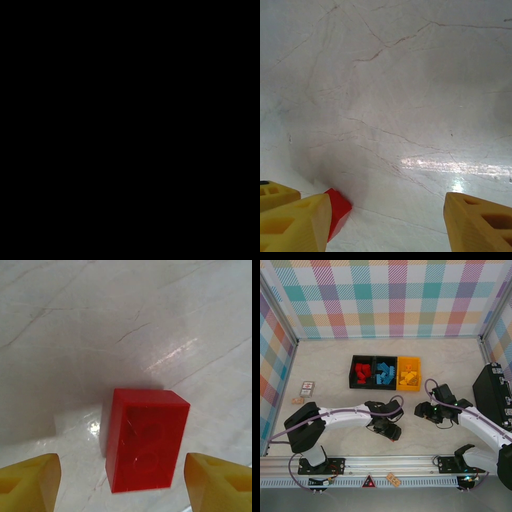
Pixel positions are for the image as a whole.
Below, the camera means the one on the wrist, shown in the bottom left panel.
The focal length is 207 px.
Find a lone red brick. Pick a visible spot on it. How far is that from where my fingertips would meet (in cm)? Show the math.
Where the fingertips would meet: at (122, 464), depth ~ 9.3 cm
Lone red brick: at (145, 439), depth ~ 9.6 cm
Forward = object depth - fingertip depth = 9.6 - 9.3 = 0.3 cm
Right of the fingertips ~ 1.1 cm
Down from the fingertips ~ -1.0 cm
Straight-line distance = sqrt(forward**2 + right**2 + down**2) = sqrt(0.3**2 + 1.1**2 + (-1.0)**2) = 1.5 cm
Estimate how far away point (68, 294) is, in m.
0.088
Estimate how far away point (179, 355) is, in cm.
11.0
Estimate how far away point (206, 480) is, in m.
0.071
